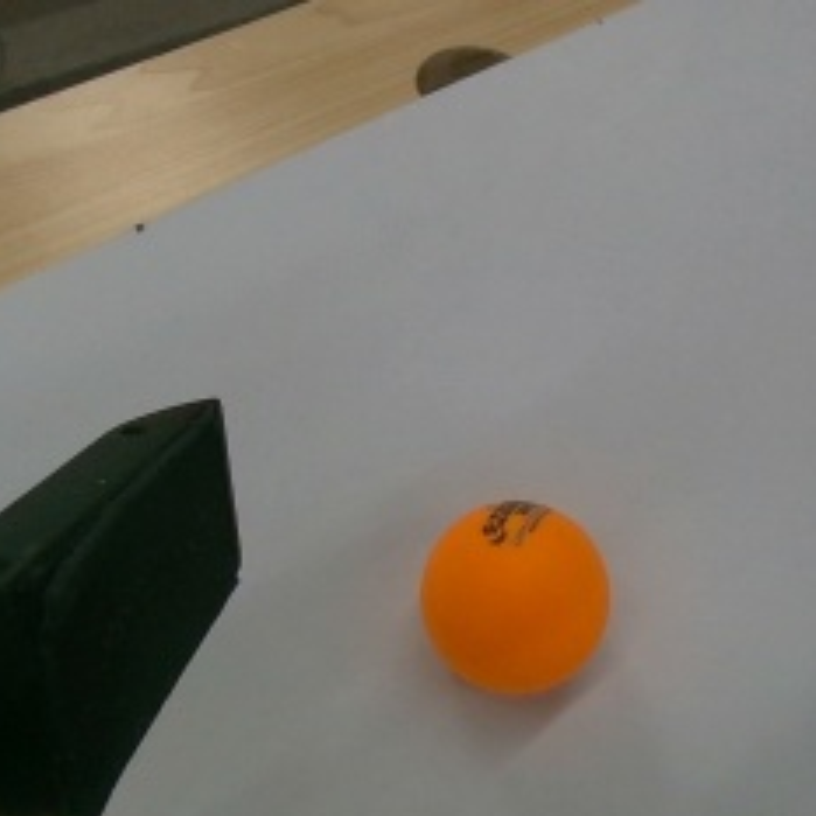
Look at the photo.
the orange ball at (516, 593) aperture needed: 1.5 inches.
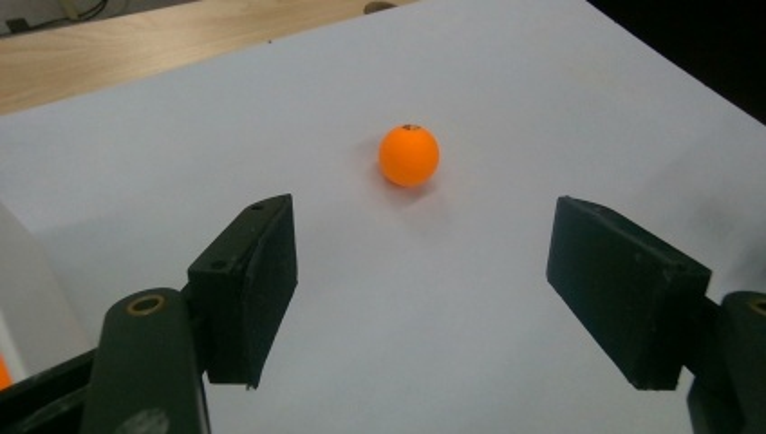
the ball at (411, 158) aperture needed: 1.6 inches.
